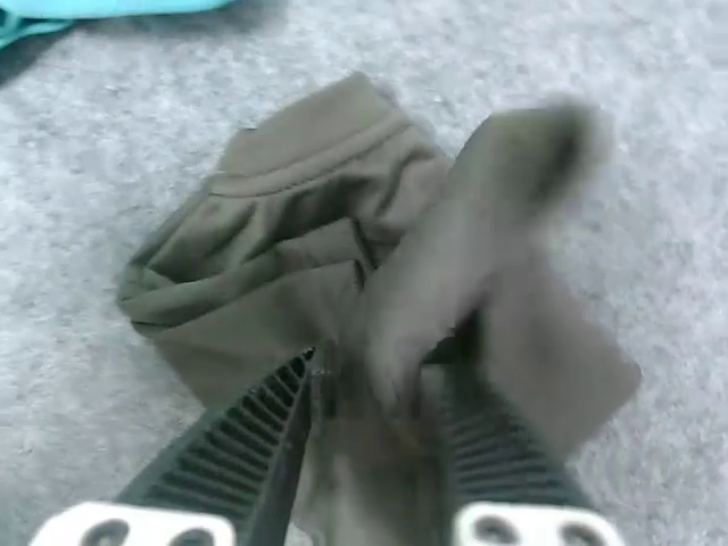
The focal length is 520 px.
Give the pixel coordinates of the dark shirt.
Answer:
[284,261]

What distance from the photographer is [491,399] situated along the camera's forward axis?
0.355 ft

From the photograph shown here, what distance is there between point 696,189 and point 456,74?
0.12 metres

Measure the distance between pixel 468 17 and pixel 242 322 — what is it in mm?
153

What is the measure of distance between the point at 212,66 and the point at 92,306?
0.352 ft

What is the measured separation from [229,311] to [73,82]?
0.368 ft

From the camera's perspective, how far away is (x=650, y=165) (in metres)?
0.22

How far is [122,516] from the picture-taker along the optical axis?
7.2 cm

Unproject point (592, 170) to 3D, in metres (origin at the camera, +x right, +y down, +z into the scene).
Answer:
(0.099, -0.043, 0.222)

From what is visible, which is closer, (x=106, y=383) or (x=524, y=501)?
(x=524, y=501)

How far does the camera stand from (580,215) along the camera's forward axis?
0.732ft

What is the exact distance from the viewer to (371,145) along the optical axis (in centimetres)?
19.5

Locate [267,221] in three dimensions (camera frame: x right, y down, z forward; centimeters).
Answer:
(-3.4, -1.8, 18.9)

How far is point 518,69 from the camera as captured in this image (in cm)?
21.7

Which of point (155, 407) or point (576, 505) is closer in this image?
point (576, 505)

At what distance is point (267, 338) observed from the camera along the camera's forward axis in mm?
182

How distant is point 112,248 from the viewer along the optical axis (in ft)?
0.67
